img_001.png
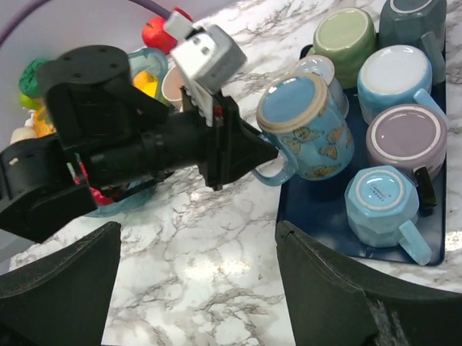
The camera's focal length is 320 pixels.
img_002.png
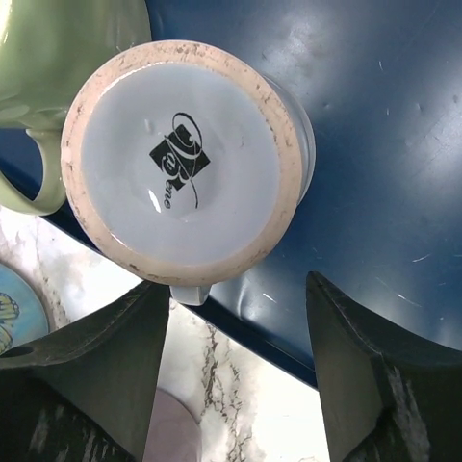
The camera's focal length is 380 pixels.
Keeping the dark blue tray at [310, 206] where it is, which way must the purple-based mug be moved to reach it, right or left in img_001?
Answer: left
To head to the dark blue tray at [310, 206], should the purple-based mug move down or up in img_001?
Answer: down
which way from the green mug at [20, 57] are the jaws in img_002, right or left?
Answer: right
